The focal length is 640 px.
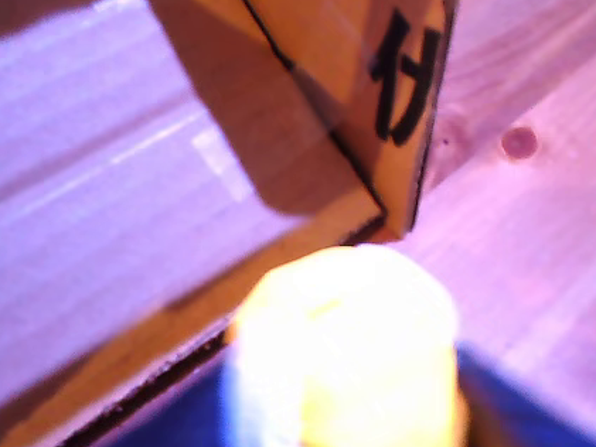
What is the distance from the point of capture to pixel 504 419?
0.324 feet

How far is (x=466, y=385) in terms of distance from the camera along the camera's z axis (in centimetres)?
11.5

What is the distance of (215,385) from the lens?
119 mm

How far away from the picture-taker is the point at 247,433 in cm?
9.2

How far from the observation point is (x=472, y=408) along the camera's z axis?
0.362 feet

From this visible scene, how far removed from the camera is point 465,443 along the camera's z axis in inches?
4.01

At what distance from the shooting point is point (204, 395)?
4.43 inches

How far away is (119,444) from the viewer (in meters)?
0.094
